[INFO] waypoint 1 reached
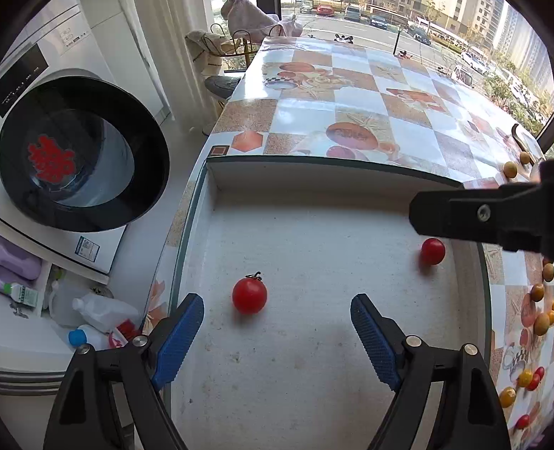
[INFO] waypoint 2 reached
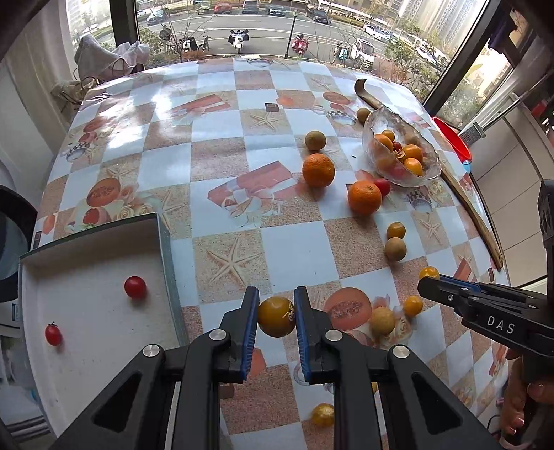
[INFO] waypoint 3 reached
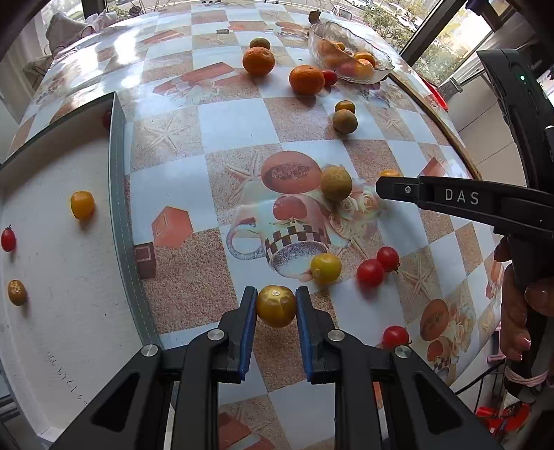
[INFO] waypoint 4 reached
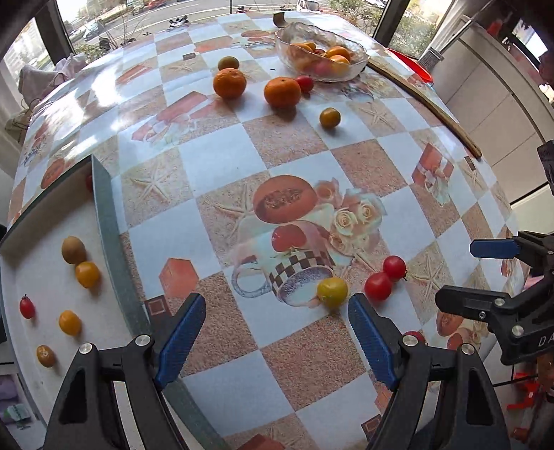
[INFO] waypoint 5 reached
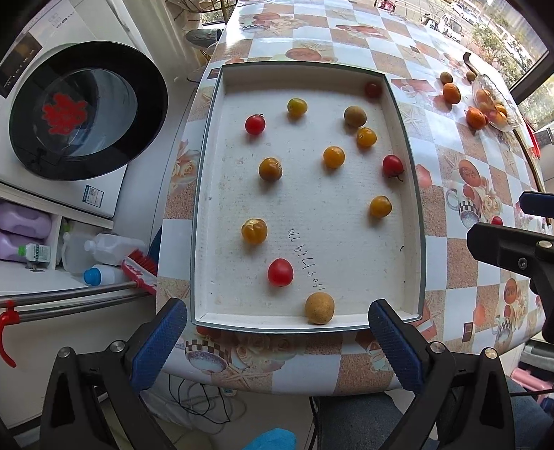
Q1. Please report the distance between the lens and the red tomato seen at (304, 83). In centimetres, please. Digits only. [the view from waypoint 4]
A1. 21.2

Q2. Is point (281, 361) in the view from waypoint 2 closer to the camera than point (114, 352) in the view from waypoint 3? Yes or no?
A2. No

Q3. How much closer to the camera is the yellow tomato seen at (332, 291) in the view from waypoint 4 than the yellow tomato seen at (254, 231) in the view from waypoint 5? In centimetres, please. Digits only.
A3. 4.7

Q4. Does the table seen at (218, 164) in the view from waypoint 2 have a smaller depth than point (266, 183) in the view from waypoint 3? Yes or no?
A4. No

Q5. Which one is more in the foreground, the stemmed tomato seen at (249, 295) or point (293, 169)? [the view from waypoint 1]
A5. stemmed tomato seen at (249, 295)

